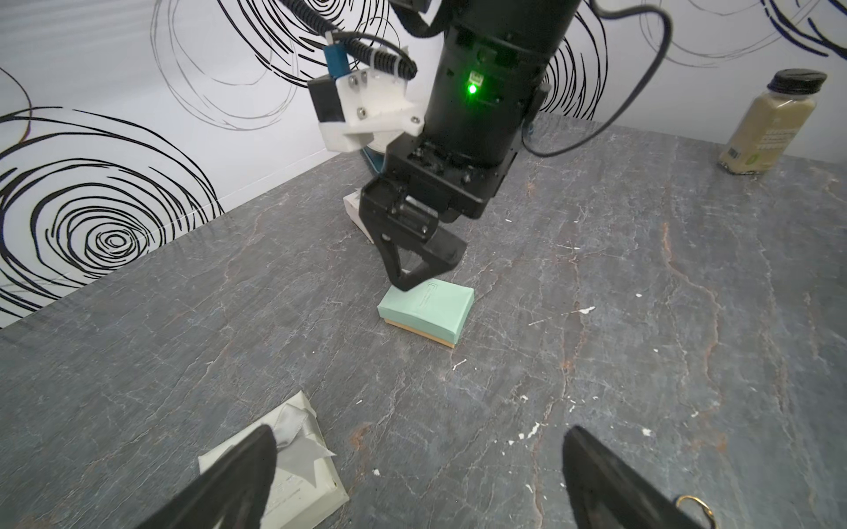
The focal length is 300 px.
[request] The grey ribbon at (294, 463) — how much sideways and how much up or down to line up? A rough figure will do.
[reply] Move 81 mm to the left and 102 mm down to align with the grey ribbon at (294, 463).
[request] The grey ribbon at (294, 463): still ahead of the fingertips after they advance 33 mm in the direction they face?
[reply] yes
